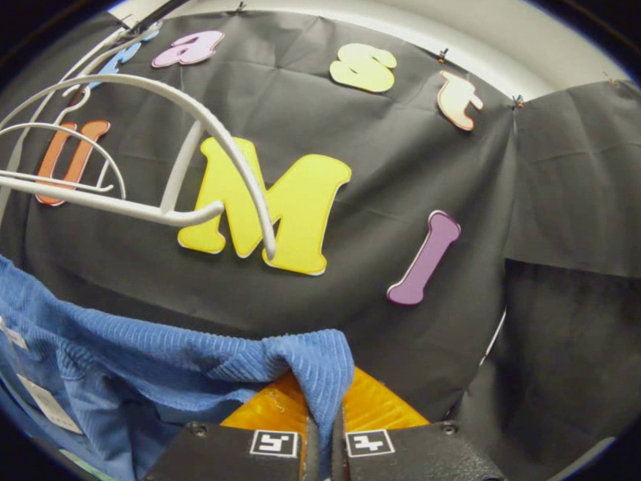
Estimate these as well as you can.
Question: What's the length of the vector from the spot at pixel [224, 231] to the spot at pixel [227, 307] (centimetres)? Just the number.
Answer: 19.6

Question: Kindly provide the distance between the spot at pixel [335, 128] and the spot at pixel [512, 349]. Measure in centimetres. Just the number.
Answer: 91.5

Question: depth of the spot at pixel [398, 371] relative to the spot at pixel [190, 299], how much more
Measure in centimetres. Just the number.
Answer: 11.1

